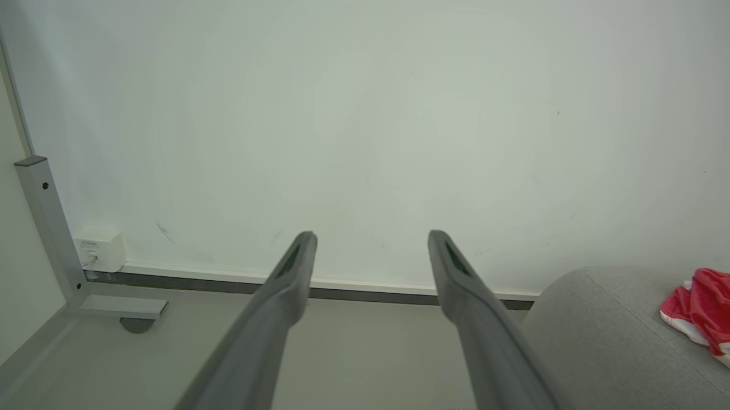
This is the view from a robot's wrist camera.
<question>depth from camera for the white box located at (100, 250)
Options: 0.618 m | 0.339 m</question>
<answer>0.618 m</answer>
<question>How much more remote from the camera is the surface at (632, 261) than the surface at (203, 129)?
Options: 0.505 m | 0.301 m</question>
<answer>0.301 m</answer>
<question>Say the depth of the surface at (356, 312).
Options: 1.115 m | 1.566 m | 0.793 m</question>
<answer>0.793 m</answer>
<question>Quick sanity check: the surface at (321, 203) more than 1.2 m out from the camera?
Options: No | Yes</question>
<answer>No</answer>
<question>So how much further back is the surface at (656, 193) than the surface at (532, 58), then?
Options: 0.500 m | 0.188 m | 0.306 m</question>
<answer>0.188 m</answer>
